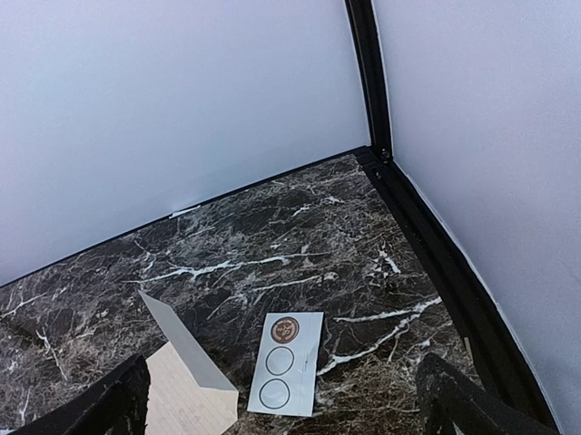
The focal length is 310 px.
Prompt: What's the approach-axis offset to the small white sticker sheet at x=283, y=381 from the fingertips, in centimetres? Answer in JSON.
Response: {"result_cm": 12.3}

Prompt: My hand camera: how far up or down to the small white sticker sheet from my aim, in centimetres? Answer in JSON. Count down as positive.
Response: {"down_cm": 18.1}

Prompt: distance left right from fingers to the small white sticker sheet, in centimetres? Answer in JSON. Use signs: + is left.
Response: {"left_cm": -0.1}

